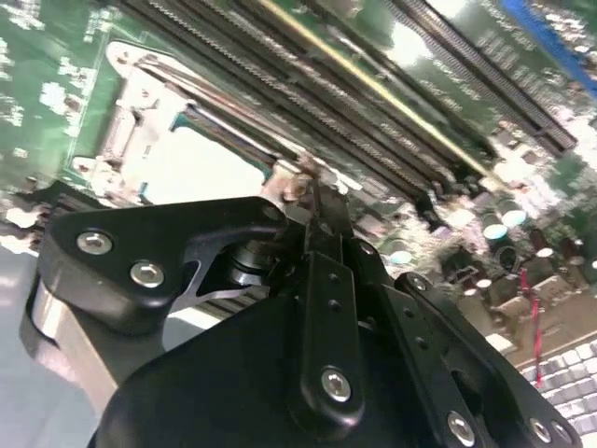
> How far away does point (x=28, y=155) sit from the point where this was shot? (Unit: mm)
161 mm
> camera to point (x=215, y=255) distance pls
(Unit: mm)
101 mm
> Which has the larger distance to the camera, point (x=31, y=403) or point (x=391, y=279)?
Point (x=31, y=403)
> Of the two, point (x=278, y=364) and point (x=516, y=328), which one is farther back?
Point (x=516, y=328)
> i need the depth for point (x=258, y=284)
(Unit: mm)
119 mm
